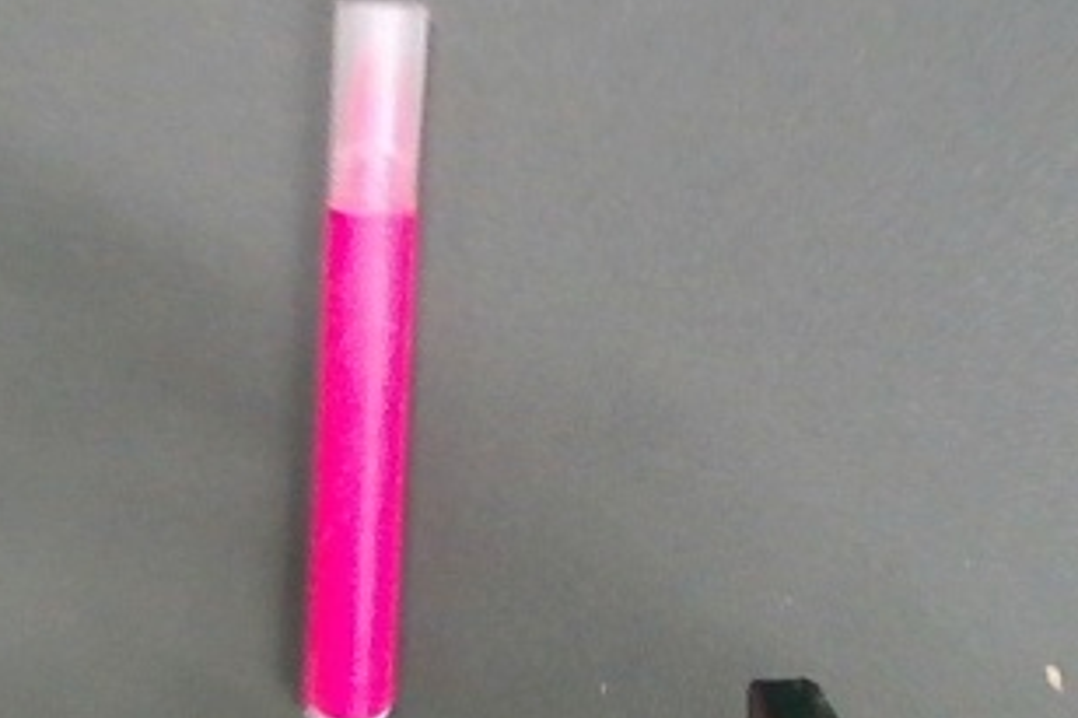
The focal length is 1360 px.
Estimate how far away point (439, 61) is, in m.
0.236
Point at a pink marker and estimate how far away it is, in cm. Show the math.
Pixel: (355, 541)
Edges: (320, 372), (408, 377)
Size in pixels = √((408 − 320)² + (377 − 372)²) = 88 px
True size ≈ 1.5 cm
Depth = focal length × true size ÷ size in pixels = 1360 × 1.5 ÷ 88 = 23.2 cm
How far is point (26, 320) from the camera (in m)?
0.243
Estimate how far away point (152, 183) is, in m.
0.240
